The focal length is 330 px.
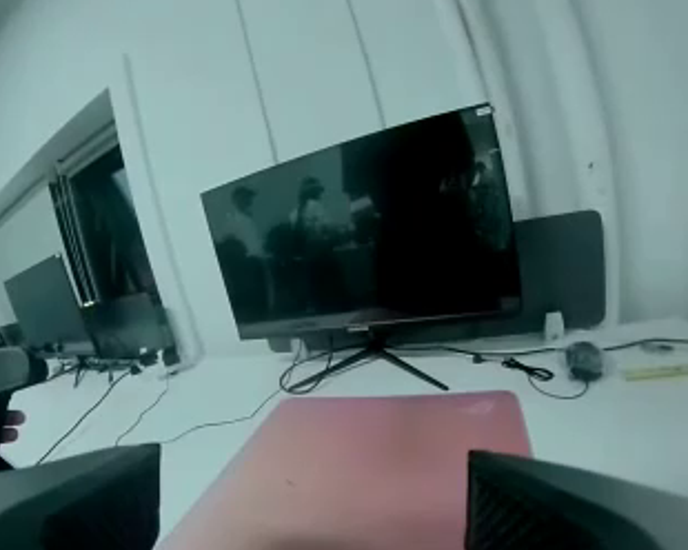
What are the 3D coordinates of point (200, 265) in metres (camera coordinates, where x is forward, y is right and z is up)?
(1.049, -0.471, 0.036)

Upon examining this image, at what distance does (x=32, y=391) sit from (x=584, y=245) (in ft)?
6.13

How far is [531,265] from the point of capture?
0.65m

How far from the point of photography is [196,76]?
2.970 ft

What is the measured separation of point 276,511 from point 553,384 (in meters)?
0.48

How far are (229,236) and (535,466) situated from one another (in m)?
0.75

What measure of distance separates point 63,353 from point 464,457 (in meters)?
1.46

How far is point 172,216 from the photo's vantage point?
3.414 feet

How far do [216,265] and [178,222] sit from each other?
0.667 feet

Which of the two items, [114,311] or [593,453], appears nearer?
[593,453]

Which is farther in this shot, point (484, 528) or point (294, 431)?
point (294, 431)

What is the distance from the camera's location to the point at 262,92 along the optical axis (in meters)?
0.86

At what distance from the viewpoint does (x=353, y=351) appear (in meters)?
0.80

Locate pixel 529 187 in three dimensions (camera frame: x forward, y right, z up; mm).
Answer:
(702, 414, 197)

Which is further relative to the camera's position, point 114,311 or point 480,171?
point 114,311

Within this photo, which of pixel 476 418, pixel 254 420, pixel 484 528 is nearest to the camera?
pixel 484 528

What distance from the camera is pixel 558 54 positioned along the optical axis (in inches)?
23.11

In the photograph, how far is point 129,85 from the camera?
971mm

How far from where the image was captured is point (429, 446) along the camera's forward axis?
44.9 cm

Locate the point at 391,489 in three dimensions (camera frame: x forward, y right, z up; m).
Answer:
(0.384, 0.066, -0.273)

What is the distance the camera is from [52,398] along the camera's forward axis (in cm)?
89.5

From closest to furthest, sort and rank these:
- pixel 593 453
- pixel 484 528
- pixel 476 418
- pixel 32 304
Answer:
pixel 484 528 < pixel 593 453 < pixel 476 418 < pixel 32 304

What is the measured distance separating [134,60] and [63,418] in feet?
3.97
